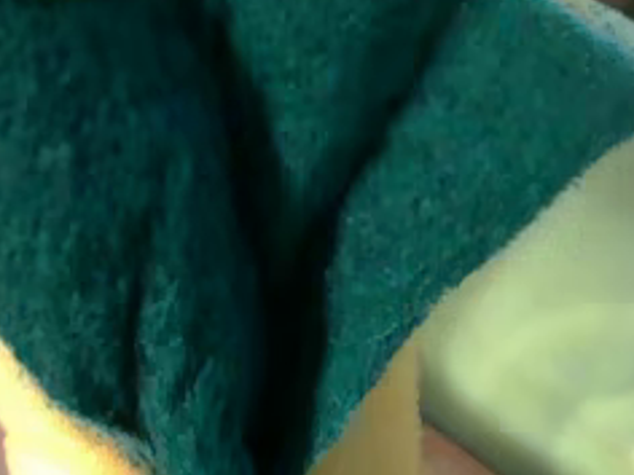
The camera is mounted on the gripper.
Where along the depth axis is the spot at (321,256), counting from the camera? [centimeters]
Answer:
around 9.1 centimeters
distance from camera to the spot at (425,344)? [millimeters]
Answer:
around 419 millimeters
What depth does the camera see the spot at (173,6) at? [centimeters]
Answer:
around 8.7 centimeters
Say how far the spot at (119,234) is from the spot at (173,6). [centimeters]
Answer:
around 2.4 centimeters
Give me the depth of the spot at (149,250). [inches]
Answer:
around 3.4 inches
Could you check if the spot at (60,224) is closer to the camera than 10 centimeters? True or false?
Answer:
true
